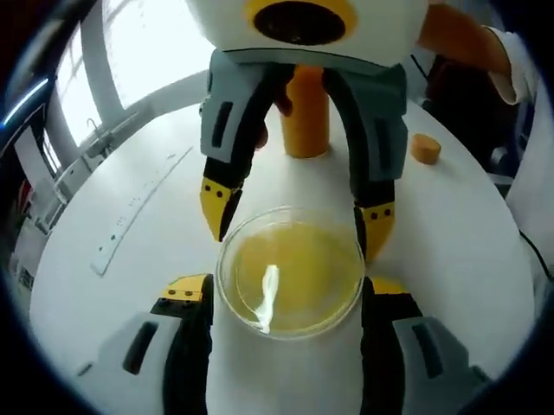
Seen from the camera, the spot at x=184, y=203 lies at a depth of 206 millimetres.
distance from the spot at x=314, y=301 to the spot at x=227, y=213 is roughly 88 millimetres
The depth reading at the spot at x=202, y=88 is 1026 millimetres.
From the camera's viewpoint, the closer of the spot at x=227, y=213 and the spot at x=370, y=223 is the spot at x=370, y=223.
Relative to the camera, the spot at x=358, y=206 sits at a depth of 102 millimetres.
